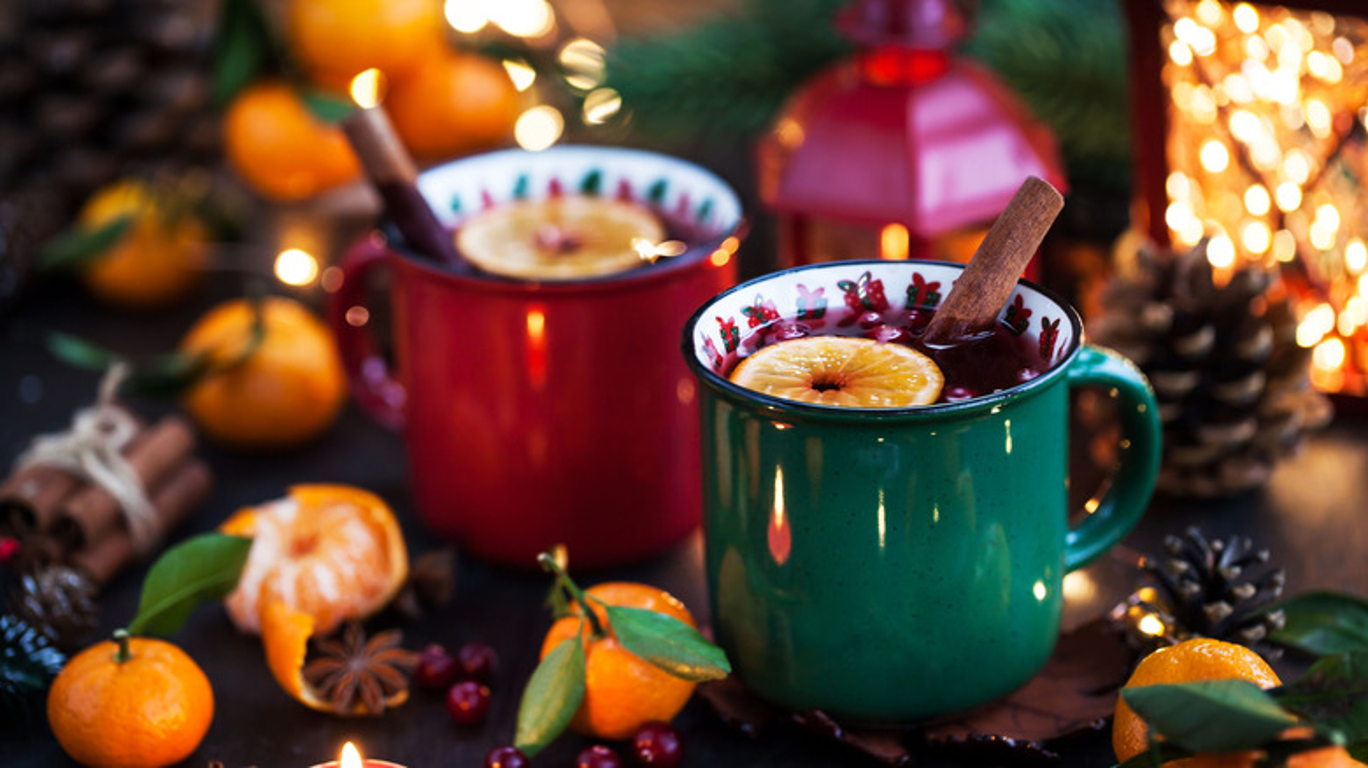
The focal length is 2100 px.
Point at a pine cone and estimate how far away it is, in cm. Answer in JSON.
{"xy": [1214, 369], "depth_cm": 54.9}
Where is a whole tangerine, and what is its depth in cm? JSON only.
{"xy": [265, 374], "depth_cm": 59.6}
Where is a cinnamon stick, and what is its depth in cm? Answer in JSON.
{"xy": [995, 265], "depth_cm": 45.1}
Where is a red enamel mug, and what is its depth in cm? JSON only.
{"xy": [548, 367], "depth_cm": 51.1}
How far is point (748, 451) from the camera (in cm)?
44.5
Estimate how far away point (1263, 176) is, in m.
0.553
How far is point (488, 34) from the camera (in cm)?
68.8
